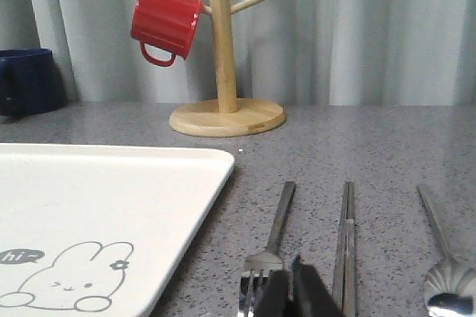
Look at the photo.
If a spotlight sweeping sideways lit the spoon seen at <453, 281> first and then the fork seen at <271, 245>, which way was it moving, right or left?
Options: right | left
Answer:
left
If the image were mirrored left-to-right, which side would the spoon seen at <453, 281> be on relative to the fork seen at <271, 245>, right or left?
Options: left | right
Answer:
left
